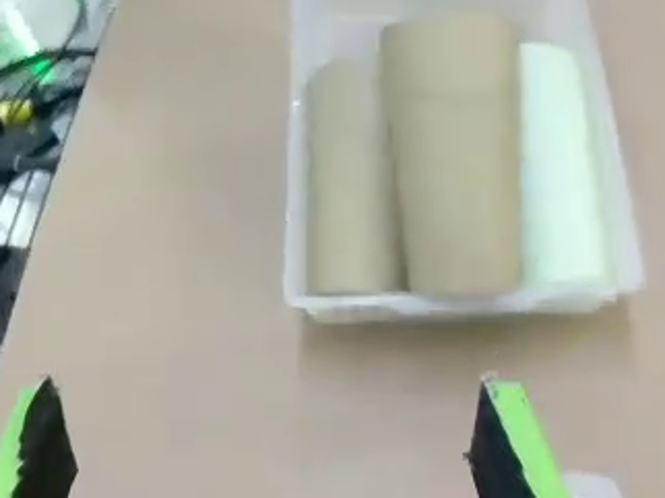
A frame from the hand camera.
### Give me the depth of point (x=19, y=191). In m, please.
0.806

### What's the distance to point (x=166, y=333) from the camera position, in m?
0.509

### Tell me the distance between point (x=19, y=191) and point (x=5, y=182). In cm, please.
2.6

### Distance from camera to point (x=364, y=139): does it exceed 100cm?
No

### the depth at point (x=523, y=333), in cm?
48.4

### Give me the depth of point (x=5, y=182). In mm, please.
814

